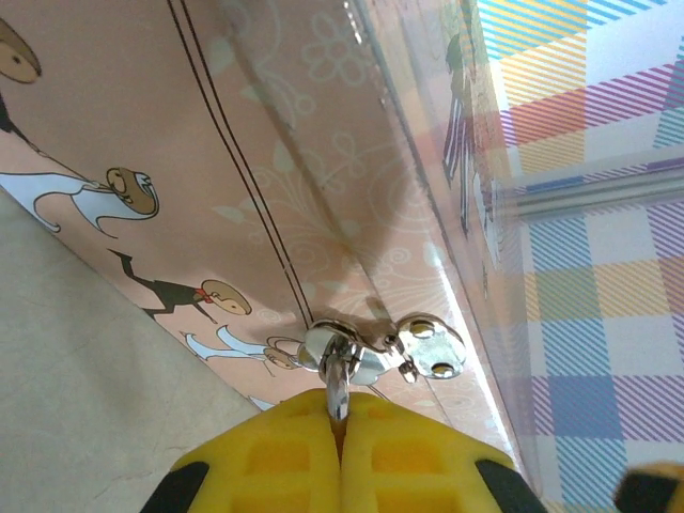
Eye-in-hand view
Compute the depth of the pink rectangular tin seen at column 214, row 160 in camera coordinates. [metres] 0.07
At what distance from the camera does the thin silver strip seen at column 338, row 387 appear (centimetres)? 8
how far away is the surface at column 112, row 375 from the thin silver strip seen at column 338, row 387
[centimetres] 6
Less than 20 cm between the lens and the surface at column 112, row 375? Yep.
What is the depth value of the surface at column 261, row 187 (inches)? 3
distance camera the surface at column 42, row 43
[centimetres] 6
